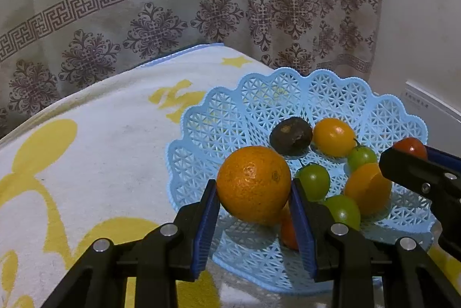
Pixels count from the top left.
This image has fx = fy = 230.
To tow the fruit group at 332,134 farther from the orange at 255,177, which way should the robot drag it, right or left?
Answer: right
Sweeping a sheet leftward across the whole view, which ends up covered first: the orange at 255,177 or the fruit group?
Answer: the fruit group
